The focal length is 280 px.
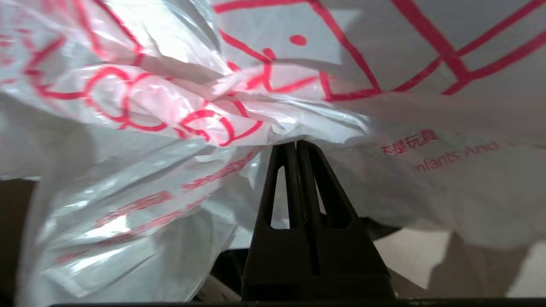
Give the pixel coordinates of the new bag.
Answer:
(239,111)

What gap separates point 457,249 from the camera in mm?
446

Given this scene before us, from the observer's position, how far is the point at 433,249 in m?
0.467

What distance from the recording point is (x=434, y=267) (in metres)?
0.478

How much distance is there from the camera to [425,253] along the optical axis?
476 mm

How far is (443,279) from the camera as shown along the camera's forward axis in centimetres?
47.8

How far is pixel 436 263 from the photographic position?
0.474m

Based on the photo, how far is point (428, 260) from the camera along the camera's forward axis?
0.479 metres

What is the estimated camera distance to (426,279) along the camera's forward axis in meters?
0.495
